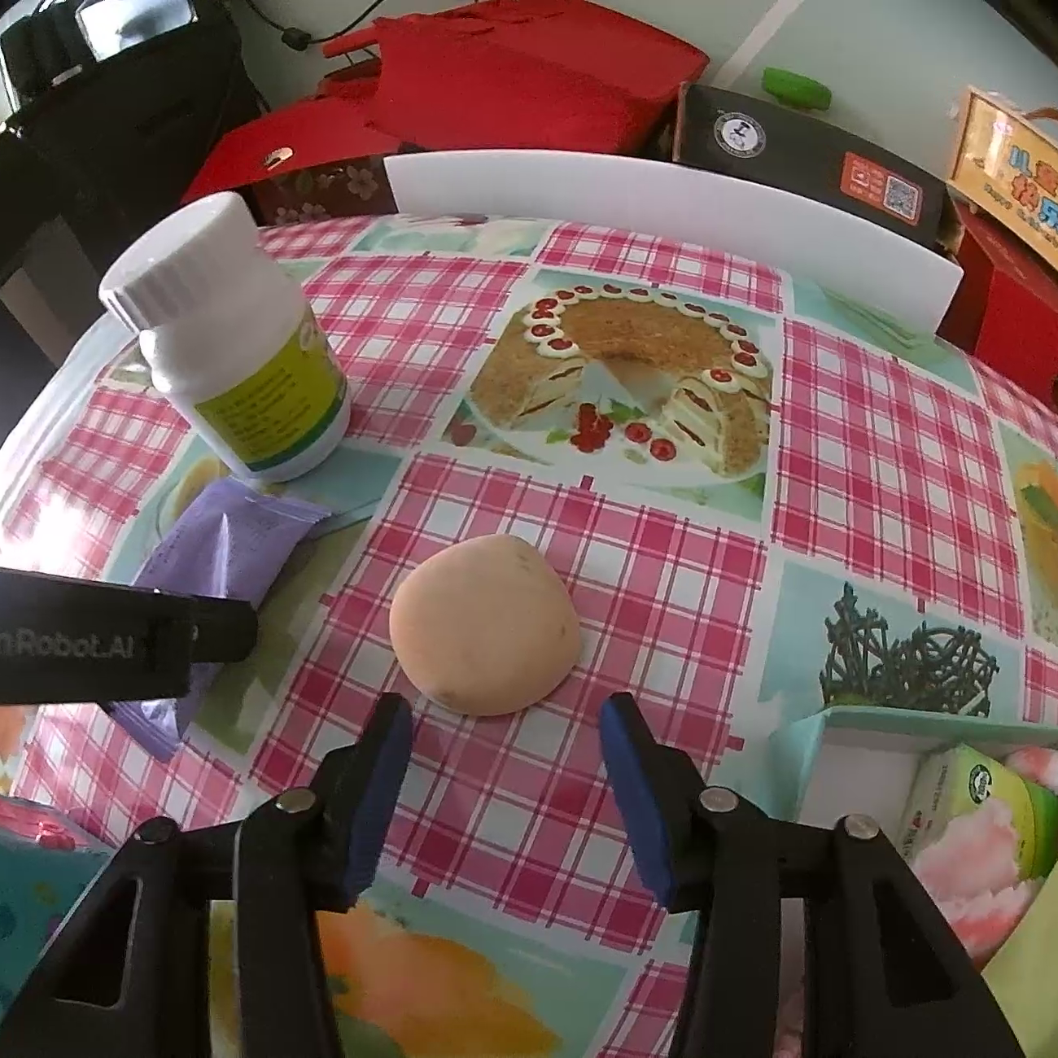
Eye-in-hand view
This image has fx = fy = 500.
**Which way would a fan aimed from the tan bun-shaped soft ball at the white bottle near (232,343) push the air, left or right as seen by the camera?
A) left
B) right**
A

**Suppose the tan bun-shaped soft ball stays put and the white bottle near (232,343) gets nudged toward it. Seen from the camera, does the white bottle near (232,343) slide right or left?
A) left
B) right**
B

